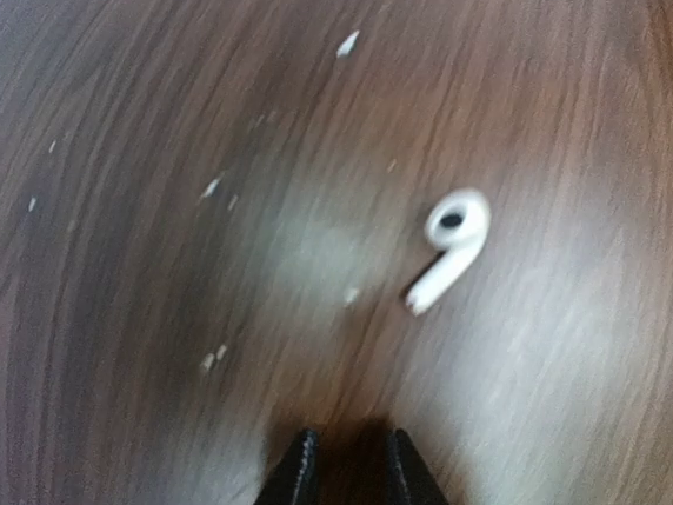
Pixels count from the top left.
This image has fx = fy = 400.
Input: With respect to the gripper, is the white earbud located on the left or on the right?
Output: Right.
